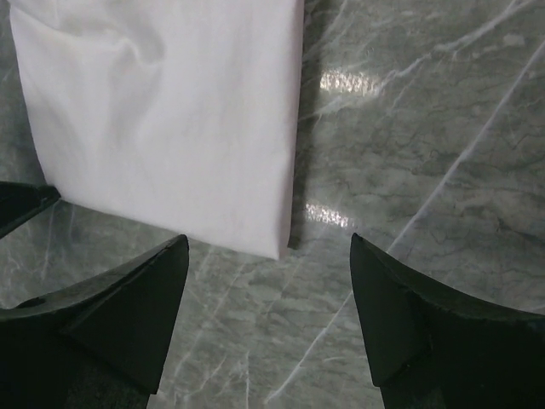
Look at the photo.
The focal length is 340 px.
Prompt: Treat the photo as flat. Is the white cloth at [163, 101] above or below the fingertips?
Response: Above.

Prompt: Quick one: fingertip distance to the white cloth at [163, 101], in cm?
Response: About 13.6 cm.

